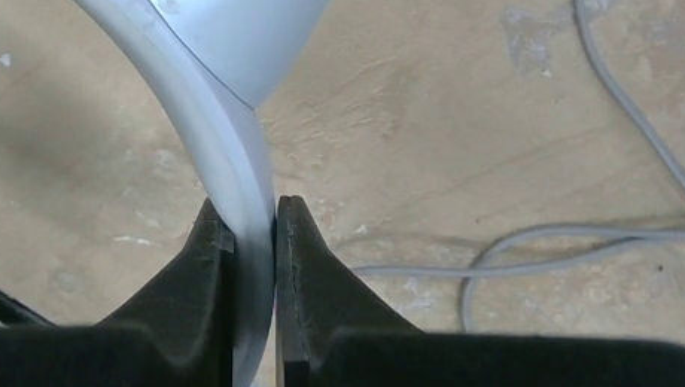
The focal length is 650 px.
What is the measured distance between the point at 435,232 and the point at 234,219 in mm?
214

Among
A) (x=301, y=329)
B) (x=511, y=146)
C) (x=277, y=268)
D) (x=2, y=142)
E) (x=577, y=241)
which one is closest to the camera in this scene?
(x=301, y=329)

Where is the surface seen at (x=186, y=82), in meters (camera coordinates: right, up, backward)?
(-0.026, 0.018, -0.104)

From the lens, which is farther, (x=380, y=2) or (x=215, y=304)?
(x=380, y=2)

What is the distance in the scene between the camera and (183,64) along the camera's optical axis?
0.102m

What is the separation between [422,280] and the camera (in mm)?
328

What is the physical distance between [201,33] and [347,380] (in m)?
0.080

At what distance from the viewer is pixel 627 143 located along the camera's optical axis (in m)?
0.315

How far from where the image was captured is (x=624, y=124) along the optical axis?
31.2cm

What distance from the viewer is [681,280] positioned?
34.7cm

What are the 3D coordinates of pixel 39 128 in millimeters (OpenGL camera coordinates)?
(-136, 29, -275)

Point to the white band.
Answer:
(127,11)

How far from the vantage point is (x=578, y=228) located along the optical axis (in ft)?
1.063

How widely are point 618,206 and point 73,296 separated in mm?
266

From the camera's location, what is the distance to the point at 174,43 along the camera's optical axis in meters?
0.100

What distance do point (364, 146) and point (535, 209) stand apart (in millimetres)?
89

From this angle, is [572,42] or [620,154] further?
[620,154]

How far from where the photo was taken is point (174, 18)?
0.099 m
